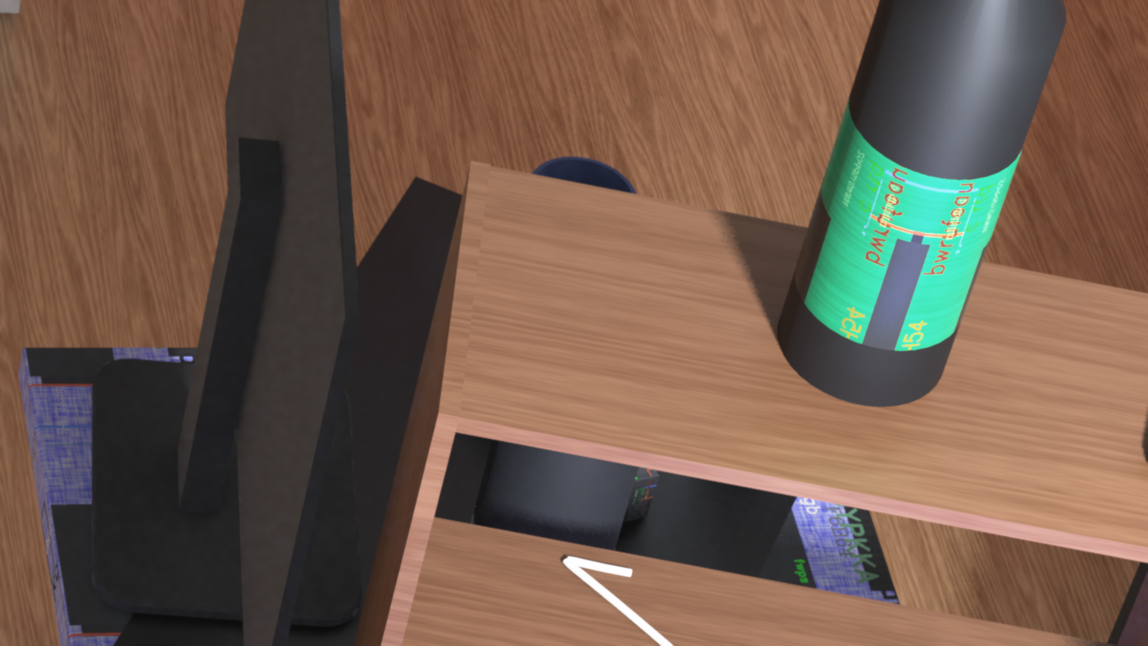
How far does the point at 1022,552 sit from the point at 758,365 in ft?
6.519

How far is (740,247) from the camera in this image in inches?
91.33

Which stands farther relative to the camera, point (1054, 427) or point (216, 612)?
point (216, 612)

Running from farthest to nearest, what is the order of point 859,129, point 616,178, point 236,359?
point 616,178, point 236,359, point 859,129

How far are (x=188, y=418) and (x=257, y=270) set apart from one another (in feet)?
0.561

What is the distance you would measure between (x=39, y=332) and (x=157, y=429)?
51.15 inches

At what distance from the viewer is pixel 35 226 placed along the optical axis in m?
4.265

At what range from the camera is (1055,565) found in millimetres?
4203

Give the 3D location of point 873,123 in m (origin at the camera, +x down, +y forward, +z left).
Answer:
(-0.096, 2.148, -0.144)

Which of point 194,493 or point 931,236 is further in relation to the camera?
point 194,493

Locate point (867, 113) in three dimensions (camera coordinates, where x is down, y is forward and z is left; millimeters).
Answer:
(-101, 2150, -141)

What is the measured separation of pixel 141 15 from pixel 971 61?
2.510 m

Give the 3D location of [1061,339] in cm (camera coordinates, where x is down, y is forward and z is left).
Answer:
(0.9, 231.7, -25.3)

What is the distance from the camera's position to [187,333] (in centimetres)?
420.0

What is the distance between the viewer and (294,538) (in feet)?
8.160

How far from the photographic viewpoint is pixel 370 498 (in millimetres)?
2891

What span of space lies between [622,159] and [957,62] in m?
2.411

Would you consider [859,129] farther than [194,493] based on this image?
No

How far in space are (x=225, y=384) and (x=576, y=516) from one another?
271 millimetres

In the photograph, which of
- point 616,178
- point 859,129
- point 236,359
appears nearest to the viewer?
point 859,129

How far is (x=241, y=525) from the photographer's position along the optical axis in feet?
8.954

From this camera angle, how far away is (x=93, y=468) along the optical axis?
9.351ft

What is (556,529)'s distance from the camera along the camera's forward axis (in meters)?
2.623
